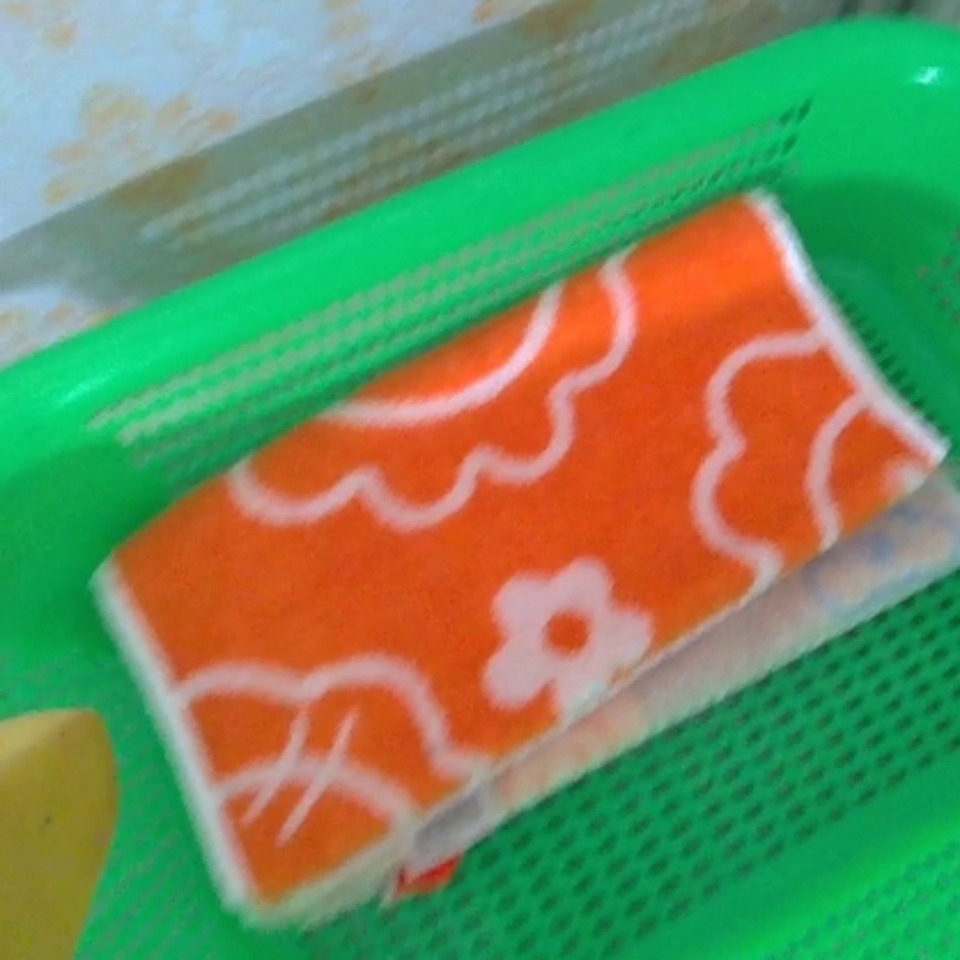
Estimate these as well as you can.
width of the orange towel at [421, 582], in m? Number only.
0.124

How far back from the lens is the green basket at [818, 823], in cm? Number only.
28.9

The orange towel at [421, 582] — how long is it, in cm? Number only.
24.9

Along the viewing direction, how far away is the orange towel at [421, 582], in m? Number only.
0.279

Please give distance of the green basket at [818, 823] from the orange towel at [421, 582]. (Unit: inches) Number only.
5.9

